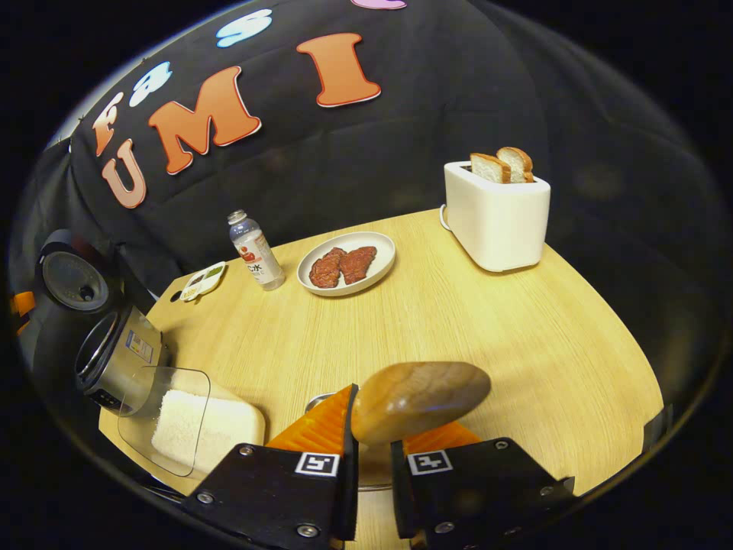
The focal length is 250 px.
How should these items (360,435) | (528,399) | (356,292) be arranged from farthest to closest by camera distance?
(356,292)
(528,399)
(360,435)

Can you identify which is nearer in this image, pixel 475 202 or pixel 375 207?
pixel 475 202

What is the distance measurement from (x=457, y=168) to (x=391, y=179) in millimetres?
274

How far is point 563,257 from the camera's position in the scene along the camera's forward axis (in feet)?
1.949

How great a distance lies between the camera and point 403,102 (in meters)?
0.469

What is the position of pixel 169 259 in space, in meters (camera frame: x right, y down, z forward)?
(-0.817, -0.080, 0.772)

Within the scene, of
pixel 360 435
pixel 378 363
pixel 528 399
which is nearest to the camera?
pixel 360 435

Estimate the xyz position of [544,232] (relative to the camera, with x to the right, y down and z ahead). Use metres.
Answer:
(0.265, -0.074, 0.292)

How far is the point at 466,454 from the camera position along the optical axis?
60 mm

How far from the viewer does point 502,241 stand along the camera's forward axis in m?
0.305

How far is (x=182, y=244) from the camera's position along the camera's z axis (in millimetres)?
730

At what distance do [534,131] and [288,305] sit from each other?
0.835 m

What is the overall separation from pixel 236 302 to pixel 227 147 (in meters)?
0.488

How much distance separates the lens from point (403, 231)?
0.564 metres

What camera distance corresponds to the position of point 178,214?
0.645 m

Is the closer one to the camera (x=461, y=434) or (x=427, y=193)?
(x=461, y=434)

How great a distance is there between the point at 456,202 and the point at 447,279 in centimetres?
16.2

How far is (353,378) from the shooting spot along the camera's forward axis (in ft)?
0.891

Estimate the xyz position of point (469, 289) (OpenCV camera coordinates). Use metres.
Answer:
(0.155, 0.025, 0.345)

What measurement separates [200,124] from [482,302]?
0.843 meters

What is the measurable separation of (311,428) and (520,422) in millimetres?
210

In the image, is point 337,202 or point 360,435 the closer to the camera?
point 360,435

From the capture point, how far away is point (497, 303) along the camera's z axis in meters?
0.305
